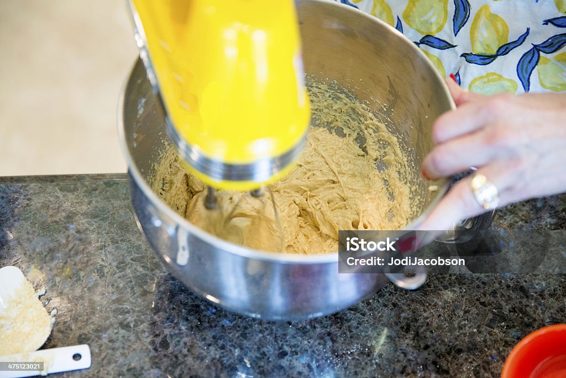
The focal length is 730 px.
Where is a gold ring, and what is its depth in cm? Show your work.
Location: (485, 191)
Endpoints: (473, 174), (494, 208)
Apparent span = √((494 − 473)² + (208 − 174)²) = 40 px
Physical span ≈ 2.2 cm
Depth = focal length × physical span ÷ apparent span = 730 × 2.2 ÷ 40 = 40.2 cm
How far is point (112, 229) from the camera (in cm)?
51.1
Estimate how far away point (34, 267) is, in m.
0.489
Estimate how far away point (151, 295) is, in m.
0.484
